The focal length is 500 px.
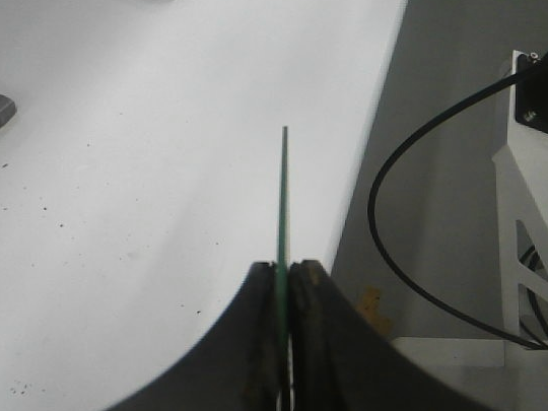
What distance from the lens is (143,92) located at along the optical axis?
33.5 centimetres

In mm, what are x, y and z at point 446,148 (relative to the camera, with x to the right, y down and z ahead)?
(475, -157, 1364)

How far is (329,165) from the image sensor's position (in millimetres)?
341

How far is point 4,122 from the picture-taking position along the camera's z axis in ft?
0.987

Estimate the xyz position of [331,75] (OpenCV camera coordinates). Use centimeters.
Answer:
(4.4, -10.1, 38.1)

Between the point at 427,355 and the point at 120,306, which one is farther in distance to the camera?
the point at 427,355

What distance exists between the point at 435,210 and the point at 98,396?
3.700ft

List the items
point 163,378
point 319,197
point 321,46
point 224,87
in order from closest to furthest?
point 163,378 → point 319,197 → point 224,87 → point 321,46

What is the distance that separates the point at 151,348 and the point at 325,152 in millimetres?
169

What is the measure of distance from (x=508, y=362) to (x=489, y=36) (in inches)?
54.23

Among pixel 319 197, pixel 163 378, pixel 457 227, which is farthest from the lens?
pixel 457 227

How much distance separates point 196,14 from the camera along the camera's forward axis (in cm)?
38.0

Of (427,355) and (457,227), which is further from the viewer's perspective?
(457,227)

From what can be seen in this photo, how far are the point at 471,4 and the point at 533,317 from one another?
146.8 cm

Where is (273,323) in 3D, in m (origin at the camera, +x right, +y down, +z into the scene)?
(0.000, 0.022, 0.096)

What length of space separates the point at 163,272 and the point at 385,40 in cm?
26.9

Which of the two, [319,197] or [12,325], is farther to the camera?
[319,197]

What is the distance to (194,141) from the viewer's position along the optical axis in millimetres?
326

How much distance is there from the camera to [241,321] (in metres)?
0.093

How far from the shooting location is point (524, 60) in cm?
42.7

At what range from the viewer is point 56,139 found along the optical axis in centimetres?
30.6

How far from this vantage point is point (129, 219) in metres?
0.292

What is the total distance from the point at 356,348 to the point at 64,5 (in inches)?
14.18
